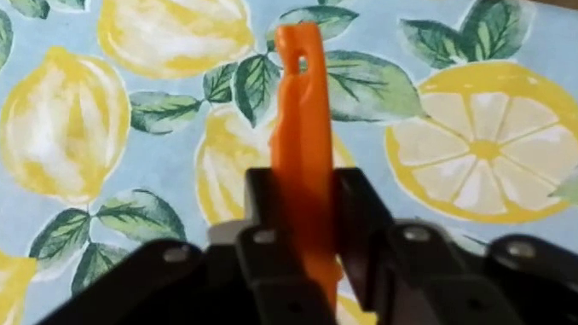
Input: Range to the spot at pixel (63, 153)? [centimeters]
Output: Close to 28.6cm.
Input: Estimate the distance from the camera to the spot at pixel (211, 0). [centimeters]
Output: Close to 31.5cm.
Input: What's the camera depth reading for the spot at pixel (548, 150)? [centimeters]
Output: Somewhere near 27.1cm.
Input: The spot at pixel (505, 263) vs the spot at pixel (576, 202): is the first one nearer the camera? Yes or no?
Output: Yes.
Input: Estimate depth: the spot at pixel (134, 70). [centimeters]
Output: It's roughly 30.1cm from the lens.
